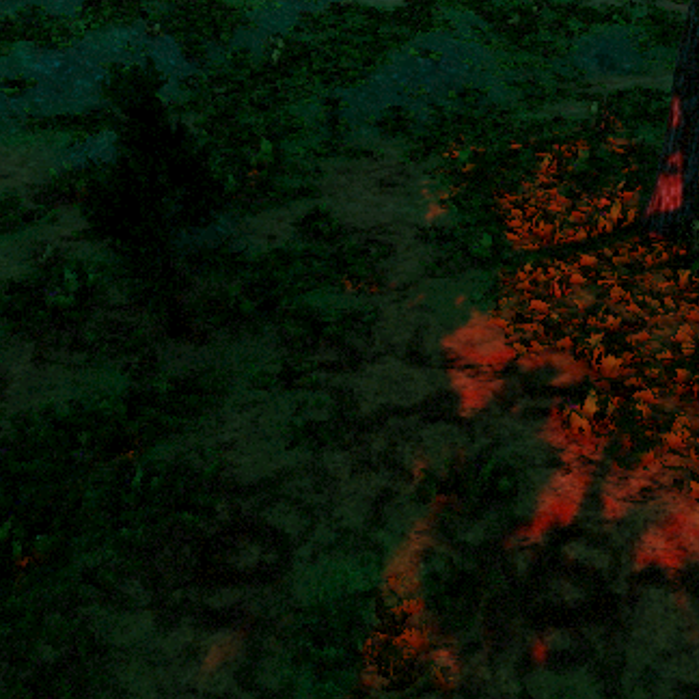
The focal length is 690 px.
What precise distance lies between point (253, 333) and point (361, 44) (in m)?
11.6

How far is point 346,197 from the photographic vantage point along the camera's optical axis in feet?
44.6

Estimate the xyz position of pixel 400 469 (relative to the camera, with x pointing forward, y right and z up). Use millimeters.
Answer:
(7889, 606, -1268)

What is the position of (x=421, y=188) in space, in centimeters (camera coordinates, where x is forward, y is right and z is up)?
(1363, 148, 329)

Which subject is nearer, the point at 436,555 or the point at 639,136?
the point at 436,555

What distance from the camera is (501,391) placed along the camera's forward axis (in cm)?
879

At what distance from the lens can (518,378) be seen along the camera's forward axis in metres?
8.95

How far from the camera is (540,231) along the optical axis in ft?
37.1

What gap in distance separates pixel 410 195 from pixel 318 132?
3.43 metres

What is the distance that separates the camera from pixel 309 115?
51.8ft

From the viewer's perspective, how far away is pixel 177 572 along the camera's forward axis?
6990mm

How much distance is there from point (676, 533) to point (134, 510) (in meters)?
5.40

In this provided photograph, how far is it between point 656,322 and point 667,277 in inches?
42.1

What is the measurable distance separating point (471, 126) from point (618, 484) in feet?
34.7

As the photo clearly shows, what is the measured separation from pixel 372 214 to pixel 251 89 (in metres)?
6.38

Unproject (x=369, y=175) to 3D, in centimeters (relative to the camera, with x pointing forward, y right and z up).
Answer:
(1438, 46, 372)

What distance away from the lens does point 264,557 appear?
7096mm

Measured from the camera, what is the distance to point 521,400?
28.3ft

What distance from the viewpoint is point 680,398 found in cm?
821

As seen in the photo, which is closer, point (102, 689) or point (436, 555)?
point (102, 689)

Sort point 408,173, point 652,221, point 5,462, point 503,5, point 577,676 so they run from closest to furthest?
point 577,676, point 5,462, point 652,221, point 408,173, point 503,5

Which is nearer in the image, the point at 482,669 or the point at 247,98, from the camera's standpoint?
the point at 482,669

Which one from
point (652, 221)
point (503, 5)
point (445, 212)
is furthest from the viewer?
point (503, 5)
